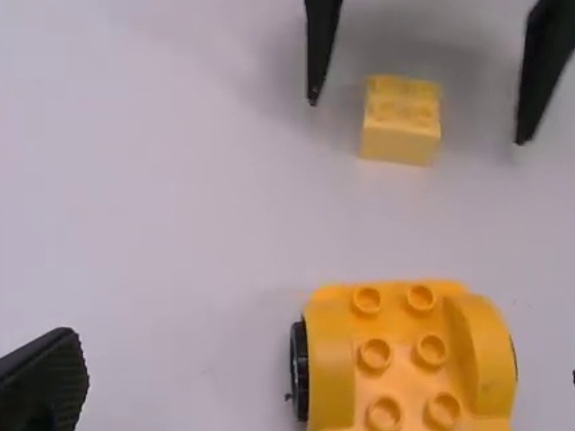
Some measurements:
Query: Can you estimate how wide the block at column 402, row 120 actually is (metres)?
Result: I'd put it at 0.032 metres.
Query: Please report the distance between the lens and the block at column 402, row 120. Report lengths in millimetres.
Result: Roughly 213 millimetres from the viewpoint.
